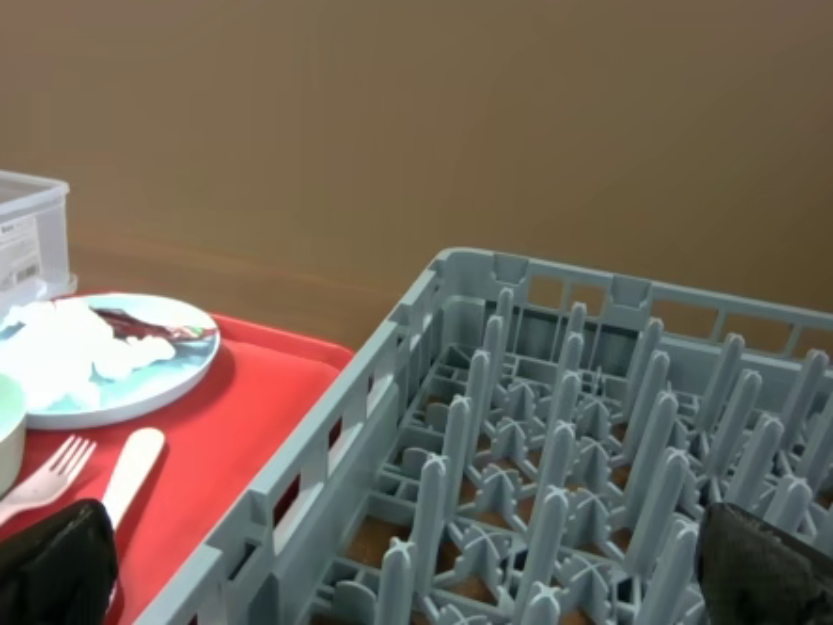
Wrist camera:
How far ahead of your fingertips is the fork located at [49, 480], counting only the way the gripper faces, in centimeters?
20.1 centimeters

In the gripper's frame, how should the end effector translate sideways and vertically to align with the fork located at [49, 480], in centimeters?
20.5 centimeters left; 16.3 centimeters down

